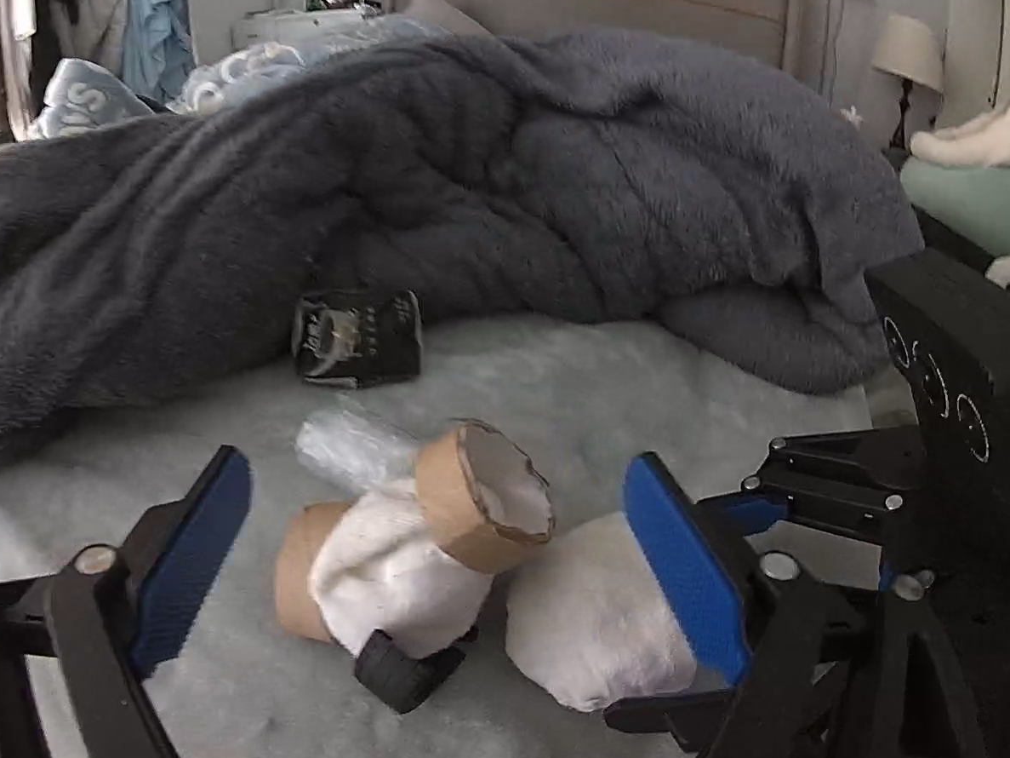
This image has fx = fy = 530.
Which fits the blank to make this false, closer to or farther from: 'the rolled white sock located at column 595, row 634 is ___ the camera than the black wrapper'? Farther from.
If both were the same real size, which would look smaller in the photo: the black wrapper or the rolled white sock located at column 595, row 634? The black wrapper.
